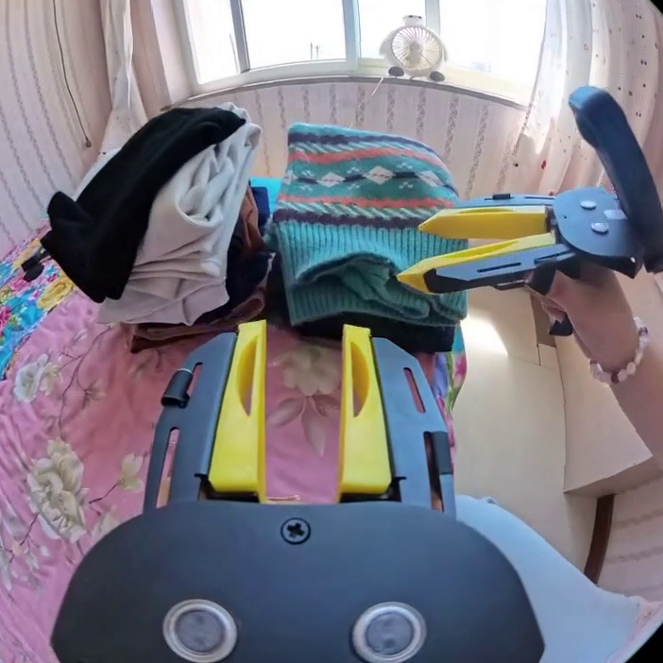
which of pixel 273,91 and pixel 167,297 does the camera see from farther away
pixel 273,91

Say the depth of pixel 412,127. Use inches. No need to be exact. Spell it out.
forty-five inches

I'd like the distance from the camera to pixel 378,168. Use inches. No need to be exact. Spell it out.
seventeen inches

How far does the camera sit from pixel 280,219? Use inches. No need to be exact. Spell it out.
fifteen inches

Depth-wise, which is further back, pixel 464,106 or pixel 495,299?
pixel 495,299

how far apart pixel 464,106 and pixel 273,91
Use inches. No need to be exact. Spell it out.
forty-two inches

